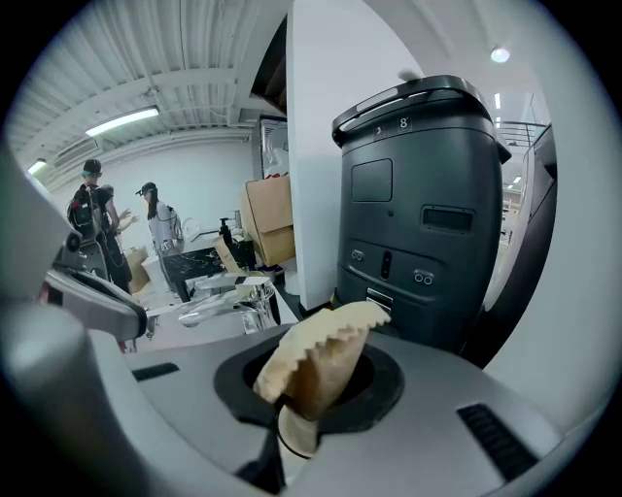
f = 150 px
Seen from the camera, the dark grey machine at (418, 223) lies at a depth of 32.1 cm.
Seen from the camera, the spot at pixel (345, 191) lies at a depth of 51.9 cm.
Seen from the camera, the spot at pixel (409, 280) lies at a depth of 36.5 cm.
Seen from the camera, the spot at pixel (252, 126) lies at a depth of 214.9 cm.
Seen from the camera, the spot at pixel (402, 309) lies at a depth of 39.0 cm.
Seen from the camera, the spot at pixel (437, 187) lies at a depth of 26.4 cm.
